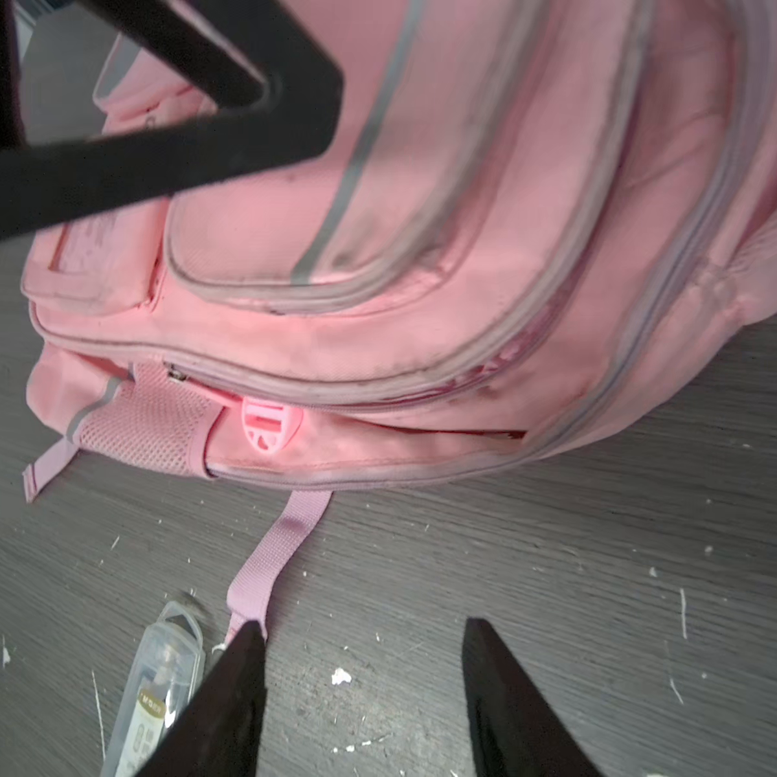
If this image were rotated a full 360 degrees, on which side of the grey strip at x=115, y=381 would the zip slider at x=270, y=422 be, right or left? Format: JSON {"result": "right"}
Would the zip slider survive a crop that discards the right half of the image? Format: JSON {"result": "yes"}
